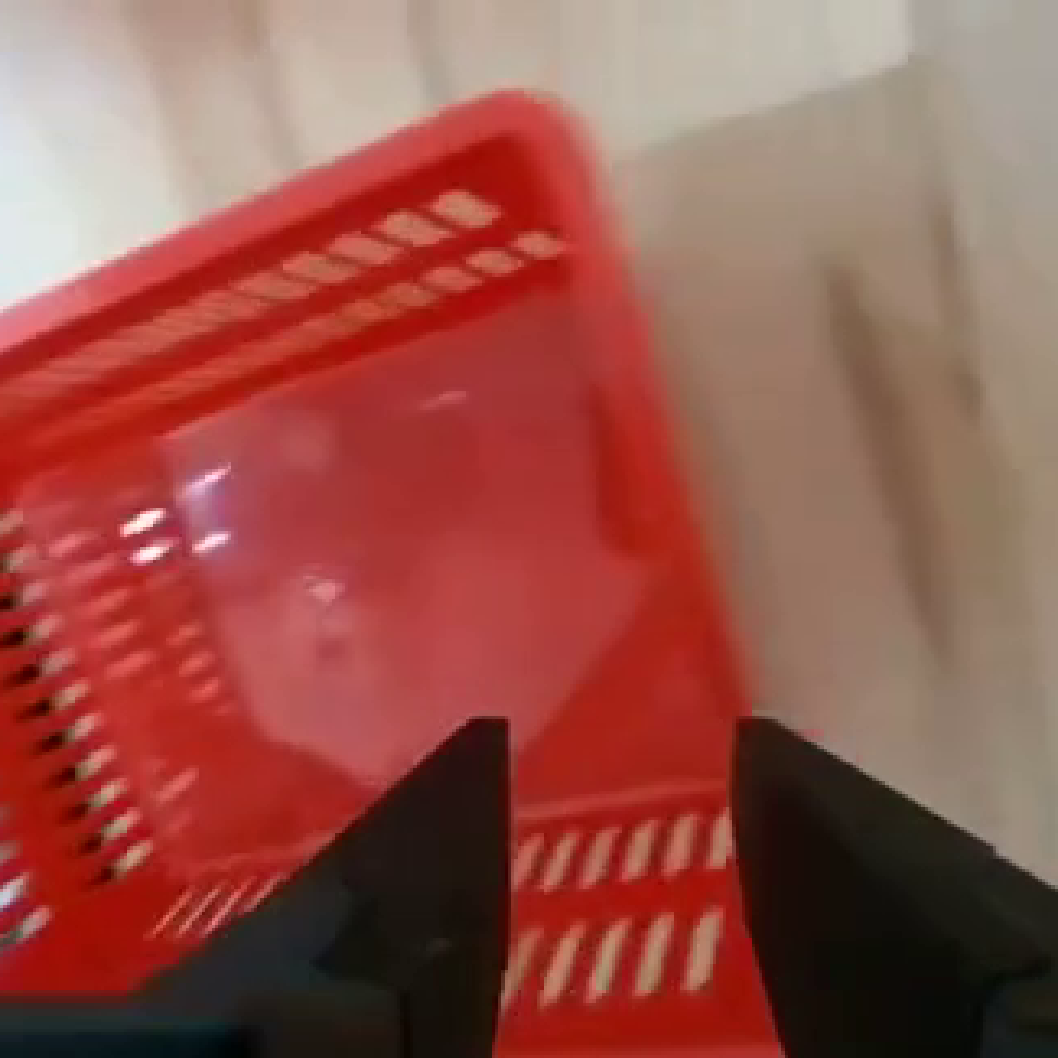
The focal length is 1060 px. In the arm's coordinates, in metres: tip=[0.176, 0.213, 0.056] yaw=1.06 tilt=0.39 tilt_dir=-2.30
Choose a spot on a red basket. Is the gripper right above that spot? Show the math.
Red basket: pixel (242, 522)
Going straight down, the gripper lands at: (762, 605)
Gap right in the image ~ -0.093 m
Gap up in the image ~ 0.007 m
Image right, in the arm's axes = (cos(yaw), sin(yaw)) = (cos(1.06), sin(1.06)) = (0.489, 0.872)
Image up, in the arm's axes = (-sin(yaw), cos(yaw)) = (-0.872, 0.489)
Move = gap right * image right + gap up * image up = -0.093 * (0.489, 0.872) + 0.007 * (-0.872, 0.489) = (-0.052, -0.078) m
Target = tip + move = (0.176, 0.213) + (-0.052, -0.078) = (0.124, 0.135) m
Distance to move = sqrt((-0.052)**2 + (-0.078)**2) = 0.094 m
Lined up (within 0.02 m)? 0.094 >= 0.02, so no
